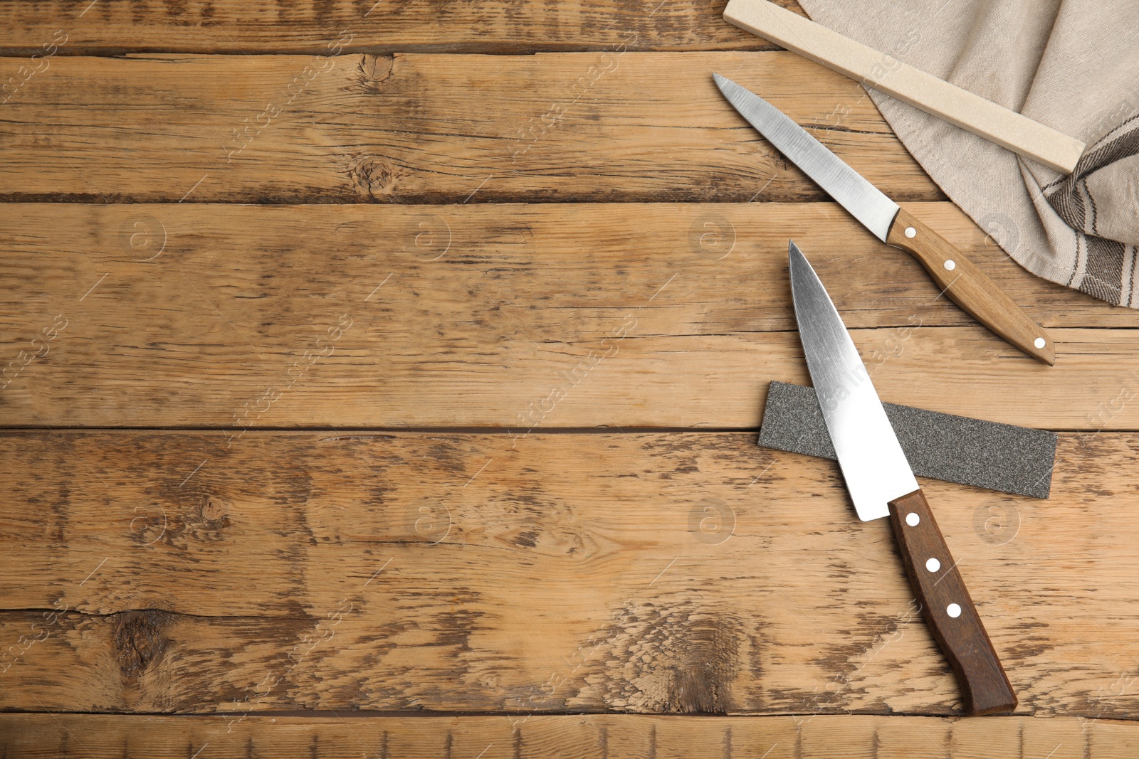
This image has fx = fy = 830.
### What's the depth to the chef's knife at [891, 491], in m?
0.434 meters

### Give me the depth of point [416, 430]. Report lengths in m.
0.460 meters

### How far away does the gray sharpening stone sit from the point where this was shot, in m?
0.444 meters

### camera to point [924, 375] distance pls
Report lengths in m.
0.456 meters

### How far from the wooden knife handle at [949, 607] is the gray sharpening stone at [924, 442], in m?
0.086 meters

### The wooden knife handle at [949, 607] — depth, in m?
0.427 meters

